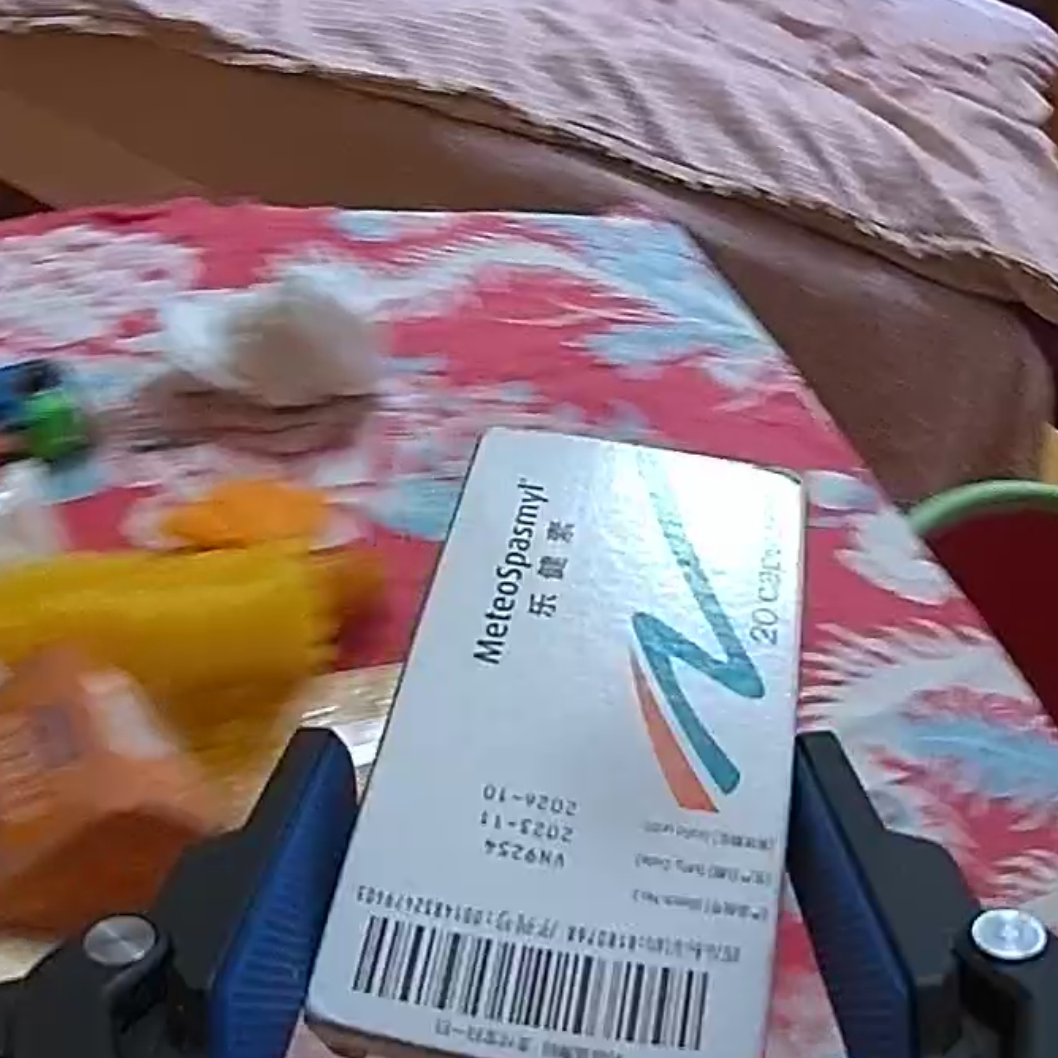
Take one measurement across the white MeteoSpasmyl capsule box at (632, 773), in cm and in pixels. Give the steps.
Actual span ≈ 4.6 cm
Opposite edges: (384, 736), (788, 797)
Apparent span = √((788 - 384)² + (797 - 736)²) = 409 px
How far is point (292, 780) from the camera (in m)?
0.101
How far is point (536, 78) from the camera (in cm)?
85.3
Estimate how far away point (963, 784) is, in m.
0.281
